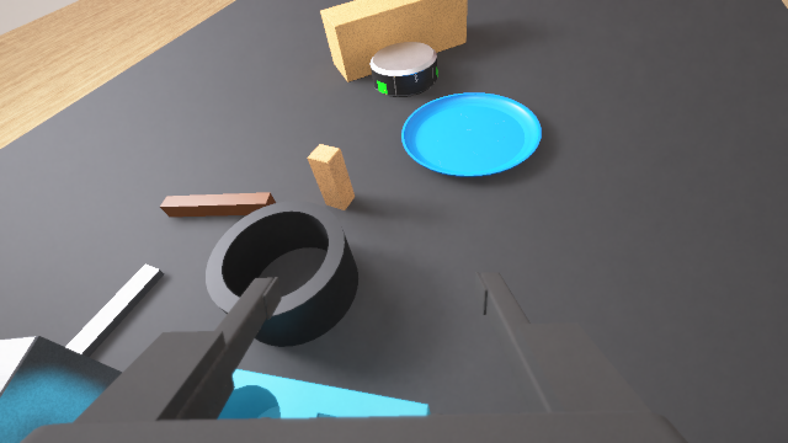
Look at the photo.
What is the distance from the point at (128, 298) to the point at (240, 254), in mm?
109mm
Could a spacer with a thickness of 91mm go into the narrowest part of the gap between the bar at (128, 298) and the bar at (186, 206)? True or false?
False
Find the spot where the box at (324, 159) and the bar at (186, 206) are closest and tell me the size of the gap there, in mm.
53mm
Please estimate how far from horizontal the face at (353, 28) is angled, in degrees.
89 degrees
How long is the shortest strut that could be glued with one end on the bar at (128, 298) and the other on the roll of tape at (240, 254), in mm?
78mm
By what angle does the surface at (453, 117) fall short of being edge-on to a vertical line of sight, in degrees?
90 degrees
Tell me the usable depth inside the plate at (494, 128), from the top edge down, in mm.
8mm
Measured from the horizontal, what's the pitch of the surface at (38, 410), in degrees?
90 degrees
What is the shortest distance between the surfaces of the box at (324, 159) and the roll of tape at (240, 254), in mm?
34mm
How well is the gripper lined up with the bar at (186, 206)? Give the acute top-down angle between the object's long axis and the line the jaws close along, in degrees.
5 degrees
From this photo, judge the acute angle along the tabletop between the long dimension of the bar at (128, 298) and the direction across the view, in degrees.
68 degrees
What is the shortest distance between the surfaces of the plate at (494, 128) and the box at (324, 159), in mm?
68mm
